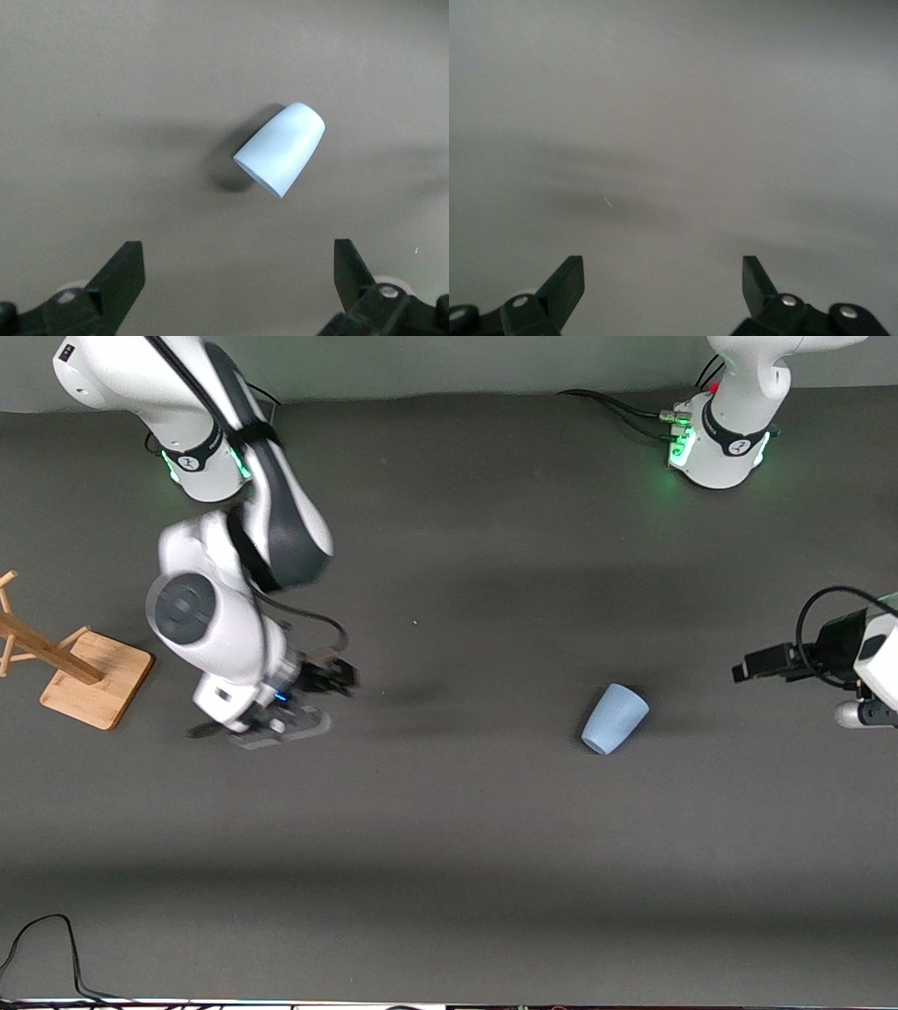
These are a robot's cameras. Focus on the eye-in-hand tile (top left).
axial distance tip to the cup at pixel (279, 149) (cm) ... 21.3
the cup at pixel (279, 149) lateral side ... right
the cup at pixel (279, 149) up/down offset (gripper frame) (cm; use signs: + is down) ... -3.0
